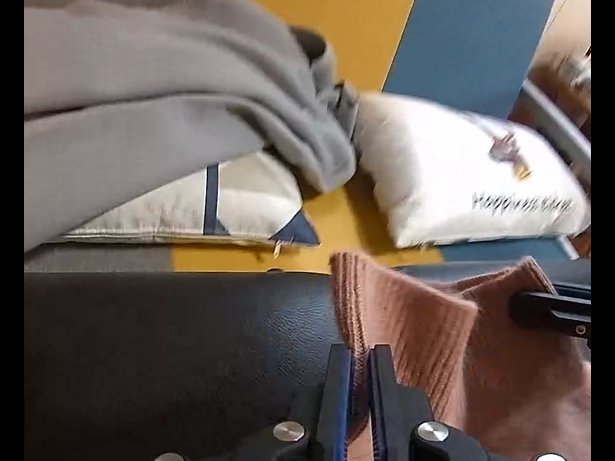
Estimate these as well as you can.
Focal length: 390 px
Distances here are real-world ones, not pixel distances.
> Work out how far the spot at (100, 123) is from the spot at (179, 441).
31.5 cm
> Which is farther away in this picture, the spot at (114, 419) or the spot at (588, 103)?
the spot at (588, 103)
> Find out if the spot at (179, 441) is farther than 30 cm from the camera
no
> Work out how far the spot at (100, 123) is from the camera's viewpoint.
33.9 cm
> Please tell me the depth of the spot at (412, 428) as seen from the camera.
7.8 cm
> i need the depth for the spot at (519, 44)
69.7 cm
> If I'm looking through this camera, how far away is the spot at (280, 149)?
46.0 cm
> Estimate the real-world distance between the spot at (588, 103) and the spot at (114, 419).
135.6 cm
